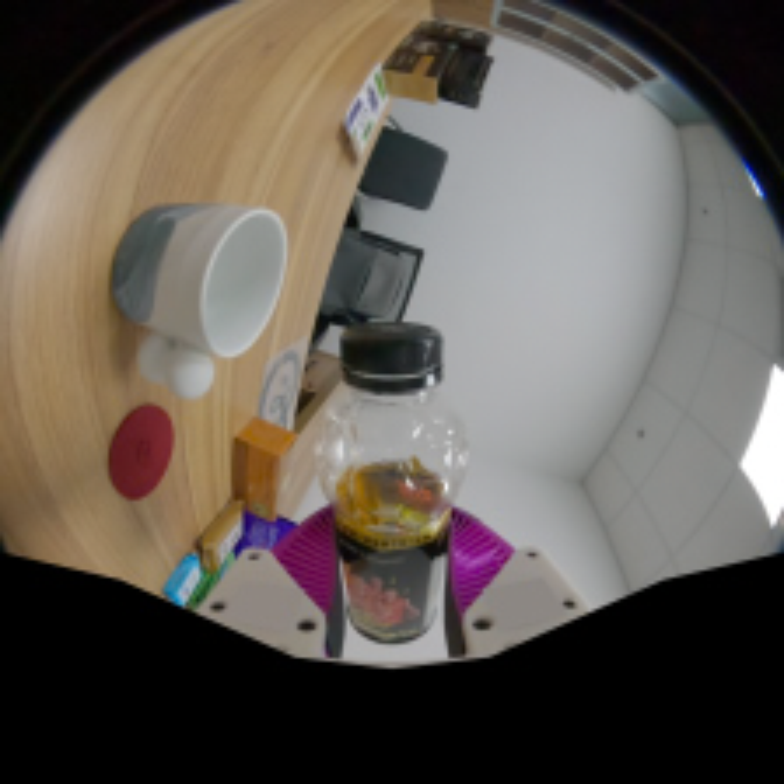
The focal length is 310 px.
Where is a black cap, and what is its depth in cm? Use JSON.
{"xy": [393, 355], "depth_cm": 9.1}
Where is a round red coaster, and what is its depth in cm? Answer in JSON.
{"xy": [141, 446], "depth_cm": 19.0}
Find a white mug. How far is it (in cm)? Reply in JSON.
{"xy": [204, 274], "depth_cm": 10.9}
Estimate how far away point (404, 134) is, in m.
1.024
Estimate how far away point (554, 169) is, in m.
1.159
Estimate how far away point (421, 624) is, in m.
0.127
